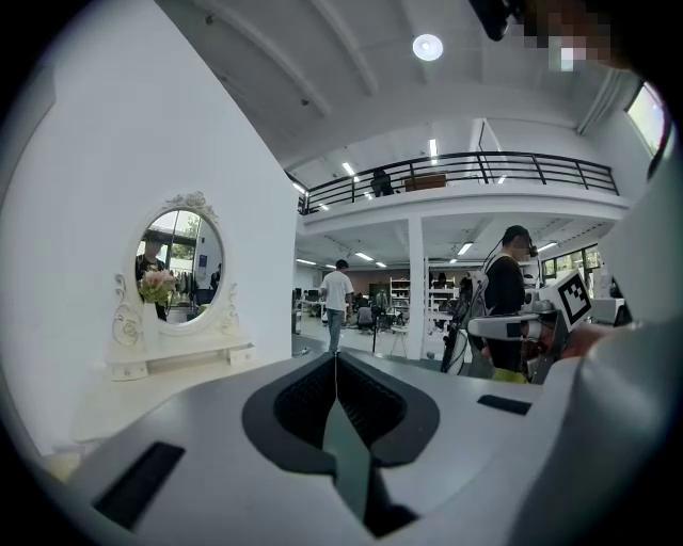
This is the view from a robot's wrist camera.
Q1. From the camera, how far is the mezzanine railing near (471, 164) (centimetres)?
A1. 238 cm

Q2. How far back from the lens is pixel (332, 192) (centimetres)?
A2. 368 cm

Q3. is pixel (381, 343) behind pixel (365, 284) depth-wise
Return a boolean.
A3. False

